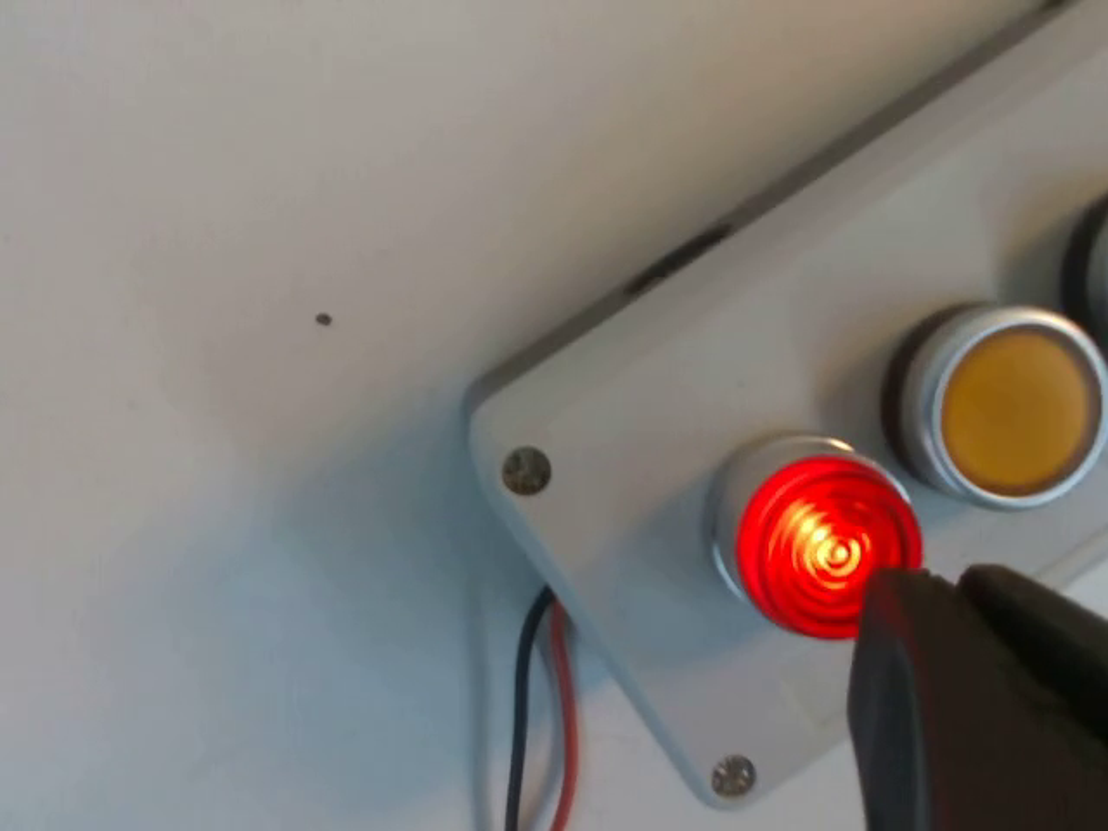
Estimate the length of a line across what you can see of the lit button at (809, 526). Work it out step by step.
True size ≈ 2.4 cm
Endpoints: (746, 597), (869, 461)
Apparent size = √((869 - 746)² + (597 - 461)²) = 183 px
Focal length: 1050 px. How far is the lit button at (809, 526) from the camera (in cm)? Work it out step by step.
Depth = focal length · true size / apparent size = 1050 · 2.4 / 183 = 13.8 cm
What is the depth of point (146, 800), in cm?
21.7
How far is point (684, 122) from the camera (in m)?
0.21
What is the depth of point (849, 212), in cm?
14.9
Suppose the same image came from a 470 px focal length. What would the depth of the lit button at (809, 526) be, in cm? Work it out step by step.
Depth = focal length · true size / apparent size = 470 · 2.4 / 183 = 6.2 cm
